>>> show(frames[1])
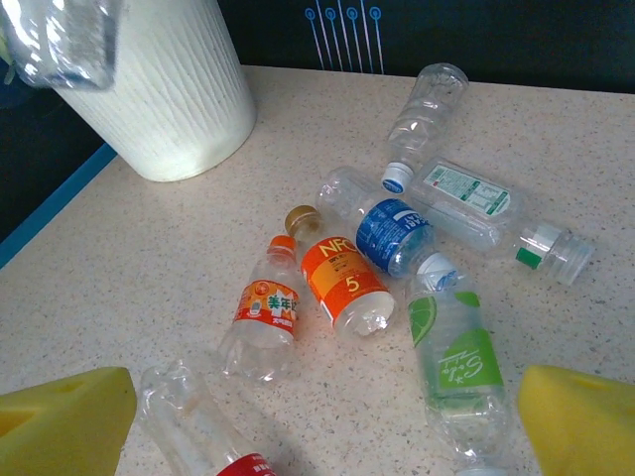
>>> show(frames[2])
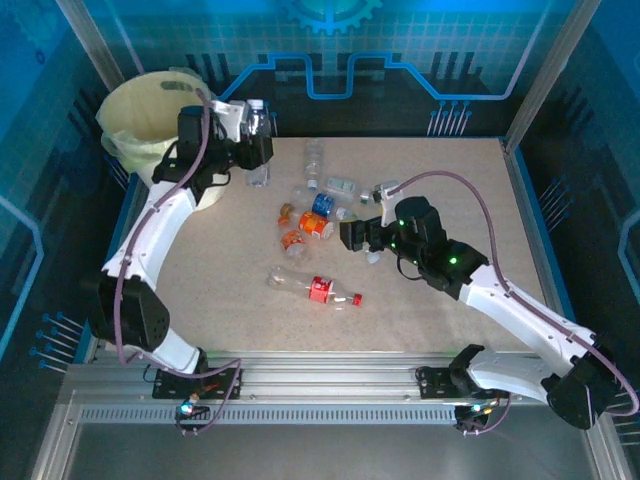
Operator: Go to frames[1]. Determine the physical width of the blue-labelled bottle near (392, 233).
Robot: I'd put it at 5.9 centimetres.
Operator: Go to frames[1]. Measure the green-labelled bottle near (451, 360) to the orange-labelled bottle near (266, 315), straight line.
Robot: Approximately 15.5 centimetres.
